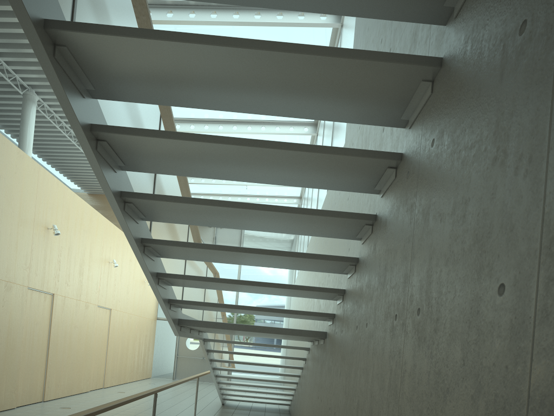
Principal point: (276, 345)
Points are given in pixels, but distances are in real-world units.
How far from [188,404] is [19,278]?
4232mm

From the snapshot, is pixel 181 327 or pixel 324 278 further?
pixel 324 278

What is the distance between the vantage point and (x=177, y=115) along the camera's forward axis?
9.45 metres

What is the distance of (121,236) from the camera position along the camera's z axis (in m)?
12.0

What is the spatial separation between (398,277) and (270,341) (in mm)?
14424

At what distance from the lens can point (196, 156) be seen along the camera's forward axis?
7.86ft

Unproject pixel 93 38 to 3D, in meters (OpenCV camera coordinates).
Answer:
(-0.70, -1.18, 1.76)

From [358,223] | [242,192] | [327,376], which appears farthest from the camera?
[242,192]

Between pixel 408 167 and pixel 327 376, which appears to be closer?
pixel 408 167

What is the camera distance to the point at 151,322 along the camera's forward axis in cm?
1568

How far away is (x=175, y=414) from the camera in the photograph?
8.53 metres

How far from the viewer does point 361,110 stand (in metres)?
2.10

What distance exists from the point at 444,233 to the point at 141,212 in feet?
6.84

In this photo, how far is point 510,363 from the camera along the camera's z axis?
106cm

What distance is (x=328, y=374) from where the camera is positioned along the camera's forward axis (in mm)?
4246

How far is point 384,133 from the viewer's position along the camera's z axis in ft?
8.81

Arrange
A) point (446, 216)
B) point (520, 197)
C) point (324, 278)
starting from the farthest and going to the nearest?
1. point (324, 278)
2. point (446, 216)
3. point (520, 197)

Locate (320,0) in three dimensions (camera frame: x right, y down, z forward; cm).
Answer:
(16, -126, 168)

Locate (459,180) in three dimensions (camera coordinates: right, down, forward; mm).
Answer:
(584, -527, 1470)

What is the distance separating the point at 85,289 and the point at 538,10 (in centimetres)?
1016

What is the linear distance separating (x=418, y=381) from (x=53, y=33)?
191 cm

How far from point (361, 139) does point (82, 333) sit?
8297 mm

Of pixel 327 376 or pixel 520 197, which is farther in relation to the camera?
pixel 327 376
